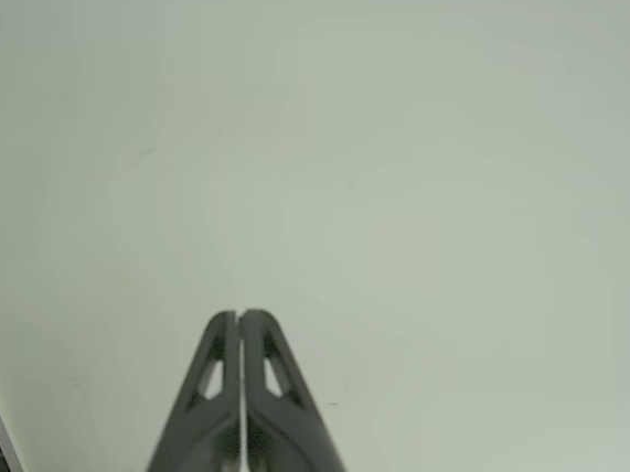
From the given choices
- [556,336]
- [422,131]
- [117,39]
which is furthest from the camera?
[556,336]

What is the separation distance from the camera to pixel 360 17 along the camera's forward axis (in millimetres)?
579

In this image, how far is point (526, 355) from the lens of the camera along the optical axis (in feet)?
2.58

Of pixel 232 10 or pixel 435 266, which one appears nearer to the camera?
pixel 232 10

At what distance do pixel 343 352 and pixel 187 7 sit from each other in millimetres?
480

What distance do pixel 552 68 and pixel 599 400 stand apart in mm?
500

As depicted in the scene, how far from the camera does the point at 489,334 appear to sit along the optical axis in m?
0.77

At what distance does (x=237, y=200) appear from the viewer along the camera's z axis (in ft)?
2.13

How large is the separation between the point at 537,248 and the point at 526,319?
106 millimetres

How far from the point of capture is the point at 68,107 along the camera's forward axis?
1.907ft

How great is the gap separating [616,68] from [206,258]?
49.9 centimetres

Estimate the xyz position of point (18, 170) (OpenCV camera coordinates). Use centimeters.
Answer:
(-35.4, -8.1, 60.4)

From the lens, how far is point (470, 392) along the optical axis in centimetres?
80.8

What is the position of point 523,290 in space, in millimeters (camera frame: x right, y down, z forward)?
(268, 73, 741)

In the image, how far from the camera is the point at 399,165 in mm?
652

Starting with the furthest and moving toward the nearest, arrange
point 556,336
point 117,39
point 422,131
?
point 556,336 > point 422,131 > point 117,39

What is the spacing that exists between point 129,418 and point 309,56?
579 millimetres

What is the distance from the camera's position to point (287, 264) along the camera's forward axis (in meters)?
0.69

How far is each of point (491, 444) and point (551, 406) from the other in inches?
4.21

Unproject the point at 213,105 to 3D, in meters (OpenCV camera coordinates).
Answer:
(-0.113, -0.145, 0.599)

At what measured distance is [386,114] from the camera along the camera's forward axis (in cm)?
62.5

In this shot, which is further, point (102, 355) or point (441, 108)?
point (102, 355)
